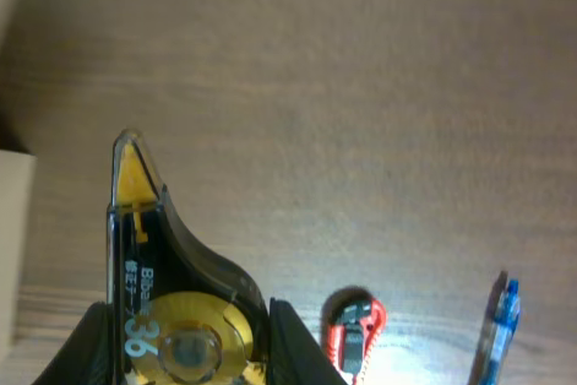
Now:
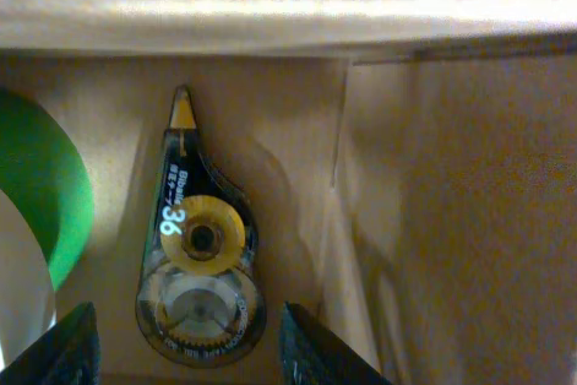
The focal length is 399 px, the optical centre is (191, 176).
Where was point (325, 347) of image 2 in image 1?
on the gripper
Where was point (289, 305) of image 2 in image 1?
on the gripper
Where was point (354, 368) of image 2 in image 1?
on the gripper
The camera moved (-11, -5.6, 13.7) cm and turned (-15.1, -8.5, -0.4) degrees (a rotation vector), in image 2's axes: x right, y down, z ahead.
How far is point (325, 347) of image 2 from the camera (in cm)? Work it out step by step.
In image 1: it moves with the camera, so can't triangulate
Depth ≈ 7.0 cm
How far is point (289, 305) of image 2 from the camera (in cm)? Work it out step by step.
In image 1: it moves with the camera, so can't triangulate
Depth ≈ 8.9 cm
